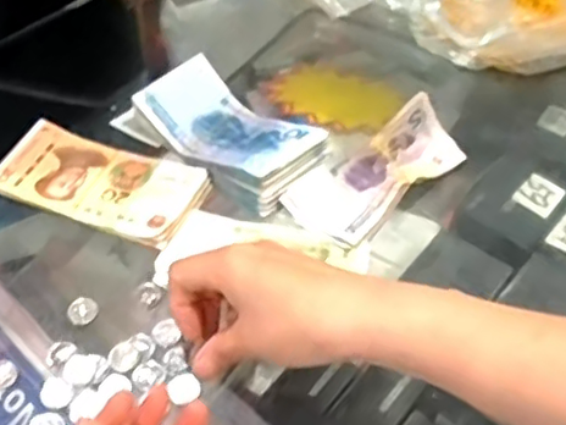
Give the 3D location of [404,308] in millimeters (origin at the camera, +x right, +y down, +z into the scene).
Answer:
(58, 46, 349)

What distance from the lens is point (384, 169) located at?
527 mm

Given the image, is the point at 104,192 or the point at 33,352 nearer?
the point at 104,192

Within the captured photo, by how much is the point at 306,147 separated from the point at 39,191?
19.1 centimetres

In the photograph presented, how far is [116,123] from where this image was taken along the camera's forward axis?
0.555m

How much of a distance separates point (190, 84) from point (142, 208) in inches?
4.70

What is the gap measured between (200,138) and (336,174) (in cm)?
10.6

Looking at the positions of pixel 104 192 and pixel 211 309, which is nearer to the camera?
pixel 211 309

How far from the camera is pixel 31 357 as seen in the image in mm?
559

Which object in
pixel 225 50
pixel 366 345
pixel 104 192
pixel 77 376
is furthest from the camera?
pixel 225 50

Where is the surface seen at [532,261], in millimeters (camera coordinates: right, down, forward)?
(185, 37, 549)

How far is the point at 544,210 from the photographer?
1.883 feet

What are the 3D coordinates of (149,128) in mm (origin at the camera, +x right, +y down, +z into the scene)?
(-101, -63, 543)

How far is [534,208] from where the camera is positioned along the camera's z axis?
1.889 feet

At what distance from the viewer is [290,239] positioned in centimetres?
48.3

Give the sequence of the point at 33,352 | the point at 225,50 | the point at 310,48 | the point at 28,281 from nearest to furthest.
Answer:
the point at 33,352
the point at 28,281
the point at 310,48
the point at 225,50

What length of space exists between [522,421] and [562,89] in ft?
1.653

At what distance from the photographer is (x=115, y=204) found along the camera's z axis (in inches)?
19.64

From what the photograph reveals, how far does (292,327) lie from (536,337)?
113 millimetres

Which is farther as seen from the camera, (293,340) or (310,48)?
(310,48)

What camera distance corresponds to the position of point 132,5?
175.4 cm

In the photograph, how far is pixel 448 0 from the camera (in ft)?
2.085

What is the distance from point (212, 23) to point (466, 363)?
143.4cm
